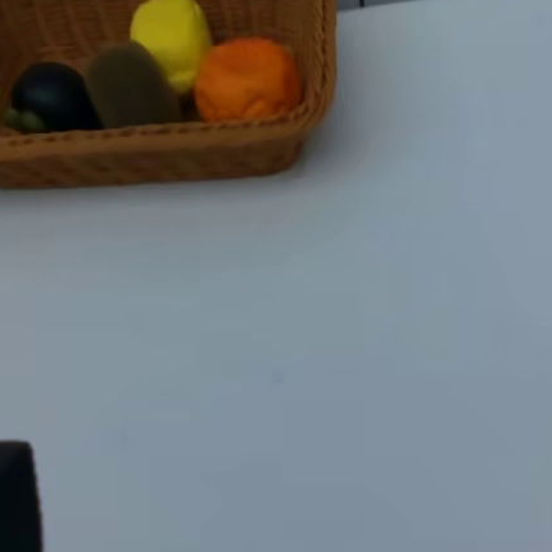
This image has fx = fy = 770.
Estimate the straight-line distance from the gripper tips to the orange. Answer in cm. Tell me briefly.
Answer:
Approximately 41.1 cm.
